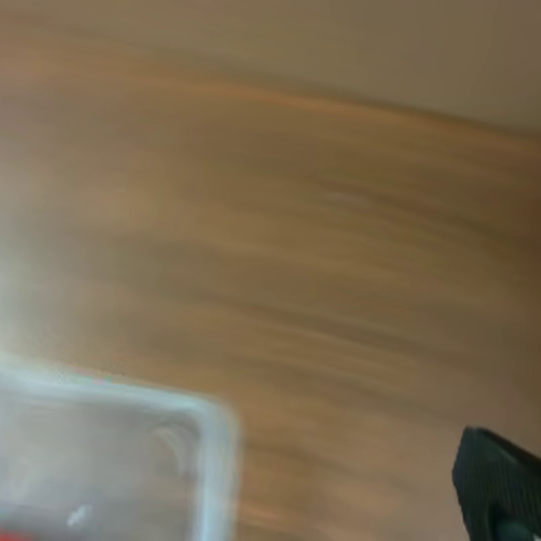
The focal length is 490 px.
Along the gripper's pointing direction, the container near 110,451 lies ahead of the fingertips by 8 in.
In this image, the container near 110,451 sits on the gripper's left.
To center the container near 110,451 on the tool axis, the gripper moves 3 in to the left and 8 in down.
